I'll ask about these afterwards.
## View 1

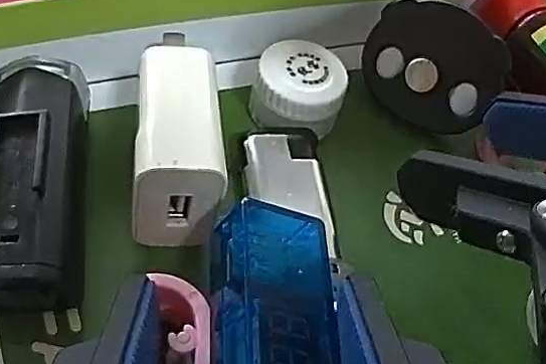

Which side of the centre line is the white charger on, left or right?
left
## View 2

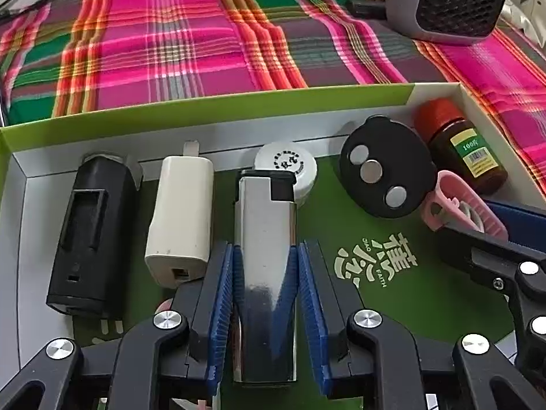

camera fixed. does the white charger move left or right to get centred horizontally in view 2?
right
